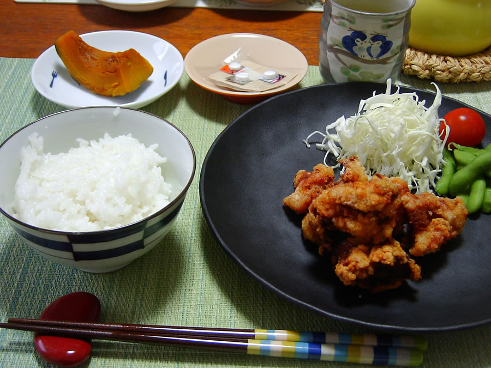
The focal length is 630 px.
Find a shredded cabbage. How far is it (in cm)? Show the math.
Position in the image: (390, 138)
Edge pixels: (311, 133), (444, 145)
Apparent span = √((444 - 311)² + (145 - 133)²) = 134 px
True span ≈ 9.0 cm
Distance = focal length × true span / apparent span = 630 × 9.0 / 134 = 42.3 cm
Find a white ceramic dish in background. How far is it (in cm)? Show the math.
Position in the image: (112, 43)
Edge pixels: (33, 82), (183, 61)
Apparent span = √((183 - 33)² + (82 - 61)²) = 151 px
True span ≈ 11.7 cm
Distance = focal length × true span / apparent span = 630 × 11.7 / 151 = 48.8 cm
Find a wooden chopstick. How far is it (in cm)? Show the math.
Position in the image: (250, 334)
Edge pixels: (11, 321), (426, 344)
Apparent span = √((426 - 11)² + (344 - 321)²) = 416 px
True span ≈ 21.9 cm
Distance = focal length × true span / apparent span = 630 × 21.9 / 416 = 33.2 cm
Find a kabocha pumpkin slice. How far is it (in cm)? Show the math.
Position in the image: (102, 66)
Edge pixels: (54, 47), (144, 80)
Apparent span = √((144 - 54)² + (80 - 47)²) = 96 px
True span ≈ 7.2 cm
Distance = focal length × true span / apparent span = 630 × 7.2 / 96 = 47.2 cm
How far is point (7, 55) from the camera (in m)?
0.520
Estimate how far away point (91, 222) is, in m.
0.339
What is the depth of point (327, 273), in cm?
35.1
